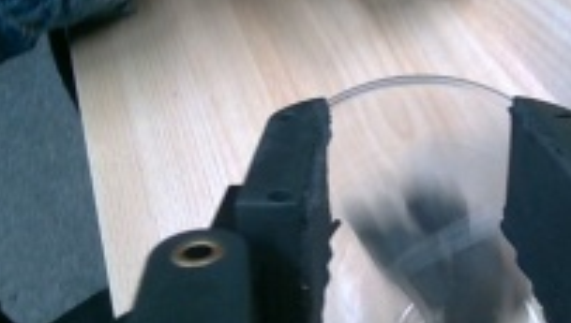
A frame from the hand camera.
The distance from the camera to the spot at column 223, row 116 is 11 in.
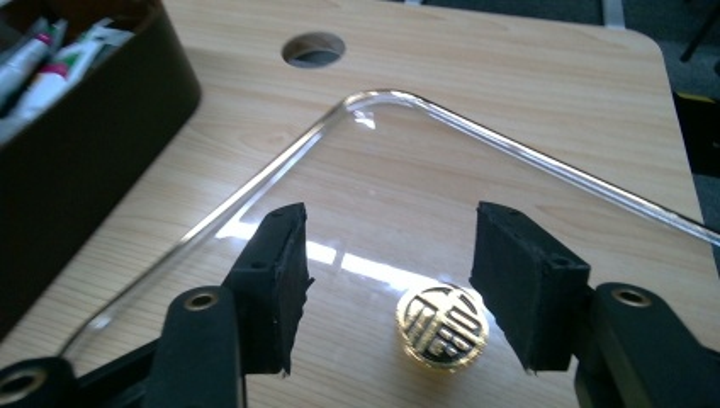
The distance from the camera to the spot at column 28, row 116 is 8 in.
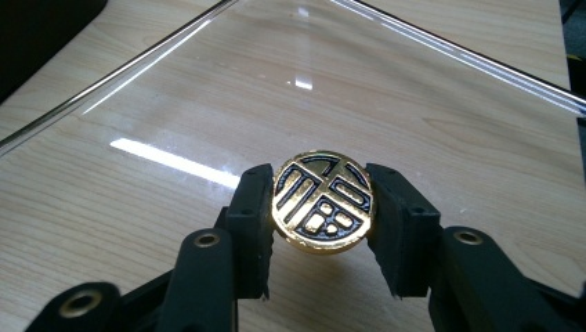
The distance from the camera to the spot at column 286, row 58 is 7 in.
